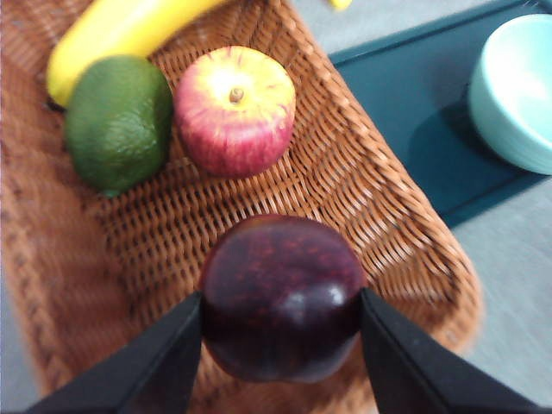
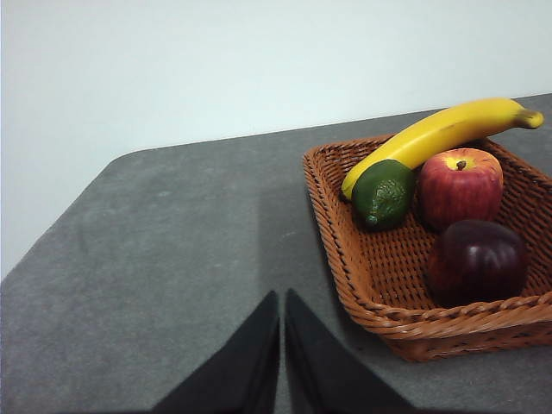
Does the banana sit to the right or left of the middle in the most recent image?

right

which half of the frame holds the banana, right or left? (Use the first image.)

left

